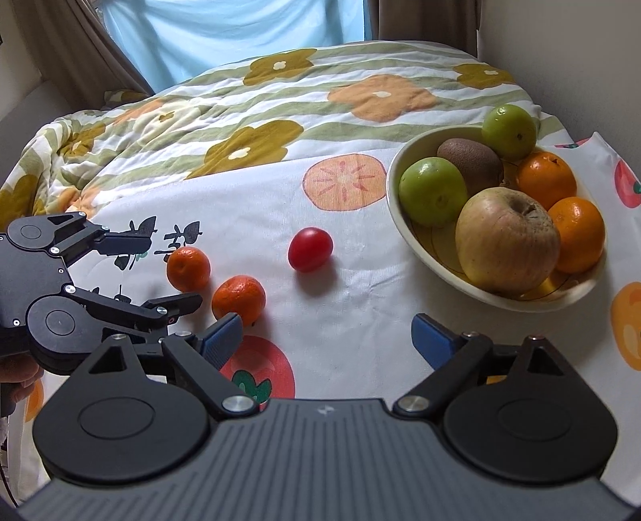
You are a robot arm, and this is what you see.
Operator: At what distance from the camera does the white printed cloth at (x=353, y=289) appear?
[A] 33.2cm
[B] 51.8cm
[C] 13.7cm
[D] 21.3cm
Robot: [D]
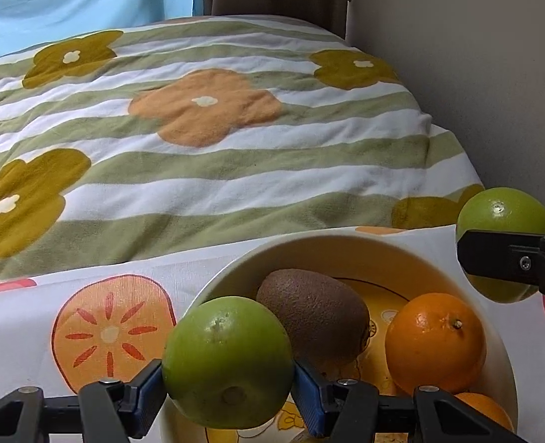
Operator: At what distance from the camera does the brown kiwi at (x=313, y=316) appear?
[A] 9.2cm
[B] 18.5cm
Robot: [B]
